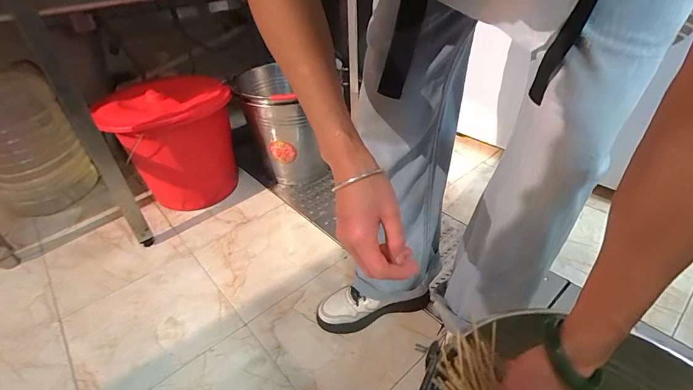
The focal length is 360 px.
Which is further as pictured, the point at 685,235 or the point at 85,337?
the point at 85,337

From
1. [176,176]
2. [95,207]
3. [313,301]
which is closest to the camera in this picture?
[313,301]

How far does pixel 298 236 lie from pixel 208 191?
0.32 meters

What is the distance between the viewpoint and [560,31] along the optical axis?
38.5 cm

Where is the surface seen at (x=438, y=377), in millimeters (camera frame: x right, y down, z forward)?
(94, 186, 368)

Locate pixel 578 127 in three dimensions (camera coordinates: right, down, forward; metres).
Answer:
(0.242, -0.070, 0.376)

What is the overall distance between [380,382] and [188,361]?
14.46 inches

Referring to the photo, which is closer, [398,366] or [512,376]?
[512,376]

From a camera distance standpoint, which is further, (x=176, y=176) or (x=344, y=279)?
(x=176, y=176)

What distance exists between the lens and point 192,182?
3.342ft

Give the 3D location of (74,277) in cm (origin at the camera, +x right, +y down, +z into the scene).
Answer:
(-64.4, 19.5, 85.2)

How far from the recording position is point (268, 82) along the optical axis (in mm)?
1117

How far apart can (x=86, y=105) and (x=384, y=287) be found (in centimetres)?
80.4

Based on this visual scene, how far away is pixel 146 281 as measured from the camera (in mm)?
839

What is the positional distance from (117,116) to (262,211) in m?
0.43

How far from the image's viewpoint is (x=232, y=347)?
71.0cm

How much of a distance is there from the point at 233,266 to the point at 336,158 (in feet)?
2.11

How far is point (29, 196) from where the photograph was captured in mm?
949

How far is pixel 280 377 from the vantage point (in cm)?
66.3

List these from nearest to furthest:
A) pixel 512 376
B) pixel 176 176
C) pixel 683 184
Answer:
1. pixel 683 184
2. pixel 512 376
3. pixel 176 176

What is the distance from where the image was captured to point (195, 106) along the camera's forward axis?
0.92 meters

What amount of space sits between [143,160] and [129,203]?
19.7cm

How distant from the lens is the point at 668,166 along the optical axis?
24.2cm
